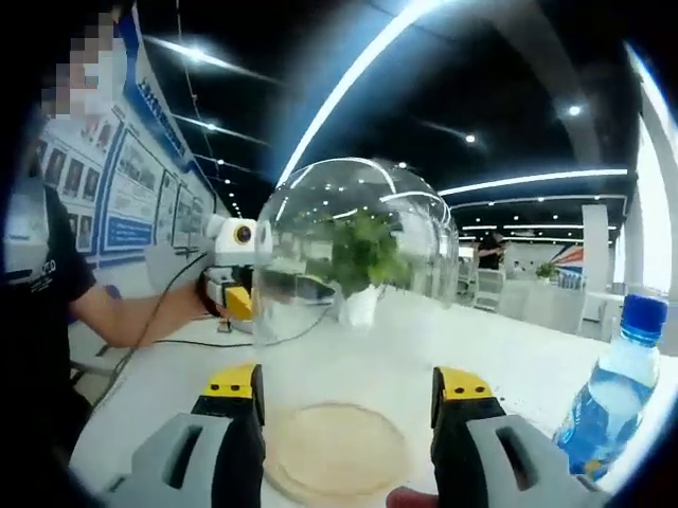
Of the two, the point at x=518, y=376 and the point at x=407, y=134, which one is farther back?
the point at x=407, y=134
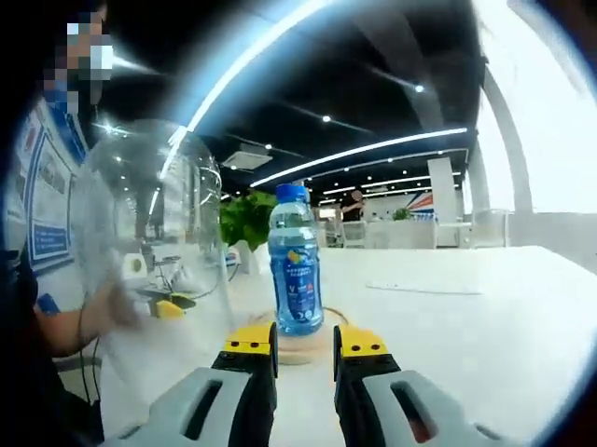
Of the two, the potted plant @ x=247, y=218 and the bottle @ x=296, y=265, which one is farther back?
the potted plant
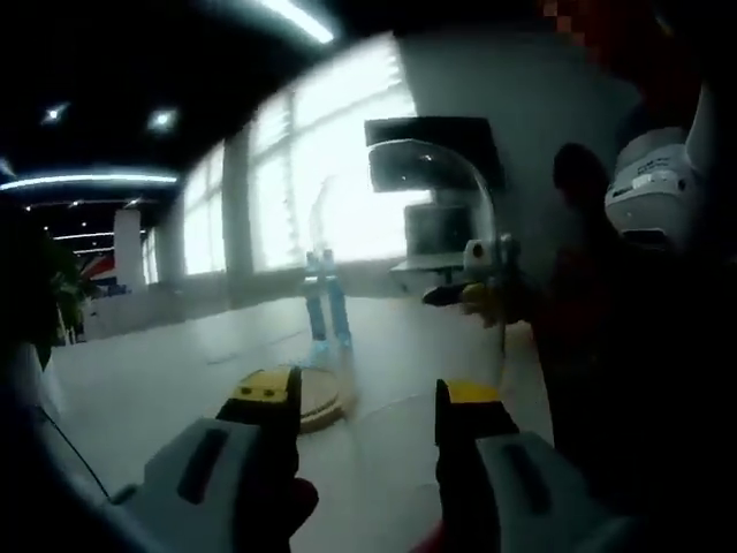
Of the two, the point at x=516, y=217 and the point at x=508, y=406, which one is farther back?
the point at x=516, y=217
